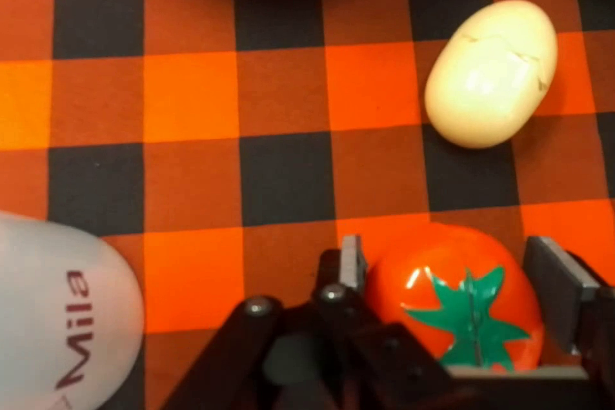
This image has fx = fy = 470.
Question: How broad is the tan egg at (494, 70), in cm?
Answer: Approx. 4.2 centimeters

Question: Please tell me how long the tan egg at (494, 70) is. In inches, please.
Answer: Approx. 2.4 inches

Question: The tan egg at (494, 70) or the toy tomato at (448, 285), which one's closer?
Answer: The toy tomato

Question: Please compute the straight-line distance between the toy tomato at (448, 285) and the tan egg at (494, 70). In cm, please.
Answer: Approx. 8.3 centimeters

